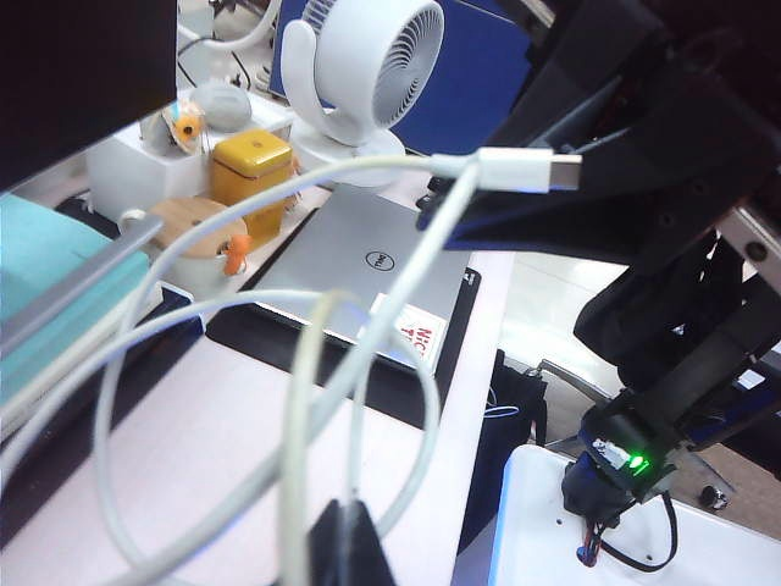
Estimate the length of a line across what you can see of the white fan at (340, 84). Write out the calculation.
True size ≈ 21.5 cm
Endpoints: (284, 84), (425, 84)
Size in pixels = 425 − 284 = 141 px
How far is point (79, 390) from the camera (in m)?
0.46
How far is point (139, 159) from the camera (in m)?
0.61
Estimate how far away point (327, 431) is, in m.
0.55
